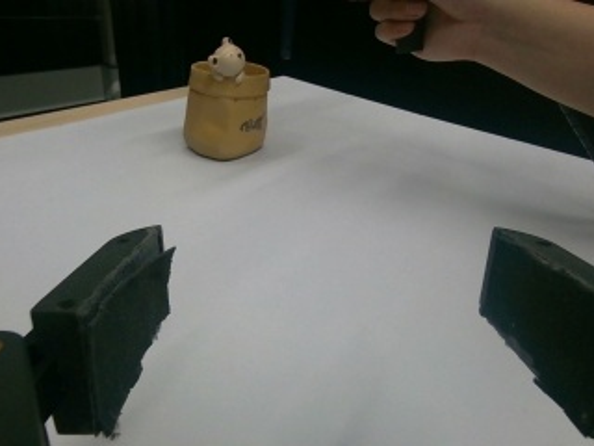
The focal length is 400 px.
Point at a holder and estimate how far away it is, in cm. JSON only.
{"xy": [227, 116], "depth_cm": 36.3}
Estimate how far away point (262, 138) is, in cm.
41.1
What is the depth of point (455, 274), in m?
0.278
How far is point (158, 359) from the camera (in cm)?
19.4
